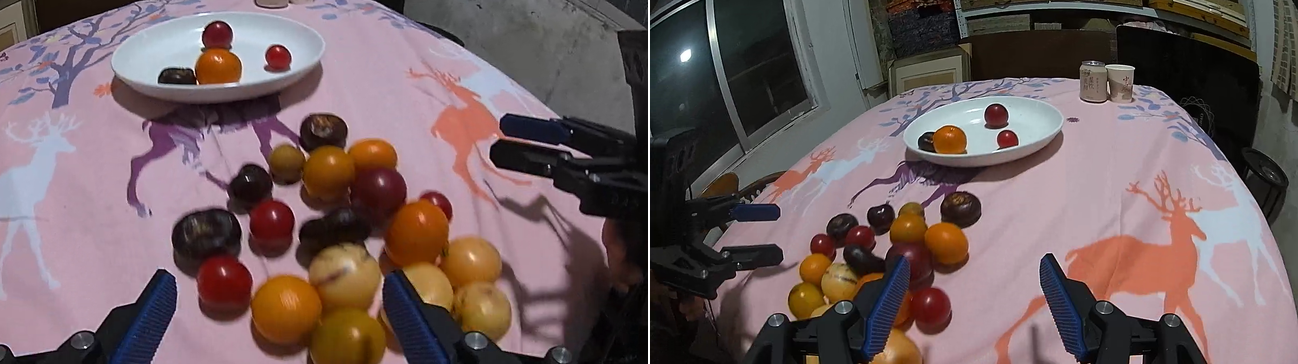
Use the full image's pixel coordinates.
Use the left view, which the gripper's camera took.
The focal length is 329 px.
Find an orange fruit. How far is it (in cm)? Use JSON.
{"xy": [287, 308], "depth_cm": 15.2}
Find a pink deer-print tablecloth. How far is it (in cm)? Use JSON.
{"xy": [43, 212], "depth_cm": 21.2}
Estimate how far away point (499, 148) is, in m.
0.164
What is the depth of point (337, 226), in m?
0.182
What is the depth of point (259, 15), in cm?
44.0
